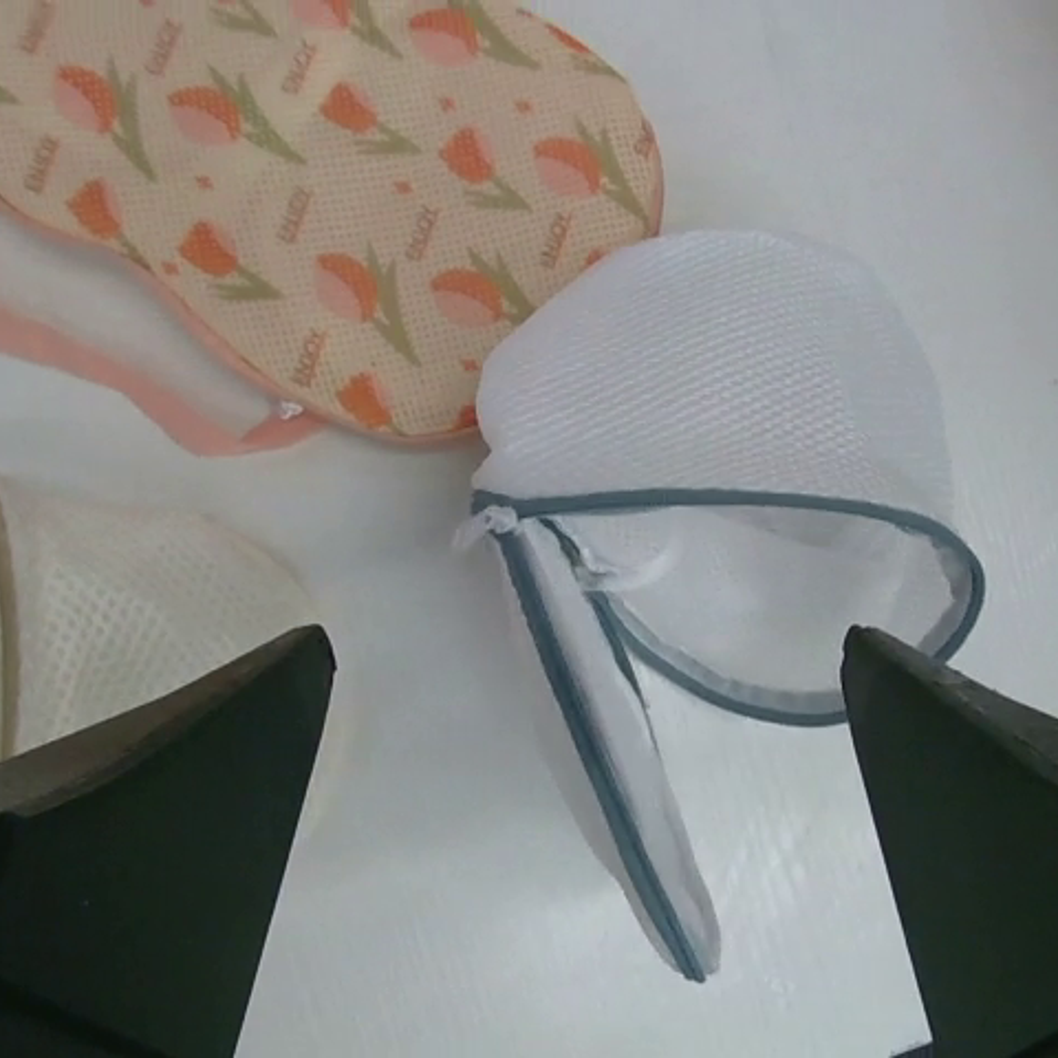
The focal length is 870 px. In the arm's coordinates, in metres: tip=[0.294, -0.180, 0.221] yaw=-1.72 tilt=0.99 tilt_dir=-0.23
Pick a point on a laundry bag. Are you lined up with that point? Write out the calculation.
Laundry bag: at (347, 188)
Going straight down, the gripper lands at: (551, 638)
Offset right in the image ~ -0.072 m
Offset up in the image ~ 0.171 m
Image right, in the arm's axes = (cos(yaw), sin(yaw)) = (cos(-1.72), sin(-1.72)) = (-0.149, -0.989)
Image up, in the arm's axes = (-sin(yaw), cos(yaw)) = (0.989, -0.149)
Move = offset right * image right + offset up * image up = -0.072 * (-0.149, -0.989) + 0.171 * (0.989, -0.149) = (0.180, 0.046) m
New position = tip + move = (0.294, -0.180) + (0.180, 0.046) = (0.474, -0.134) m
Distance to move = sqrt(0.180**2 + 0.046**2) = 0.186 m
Lined up (within 0.02 m)? 0.186 >= 0.02, so no
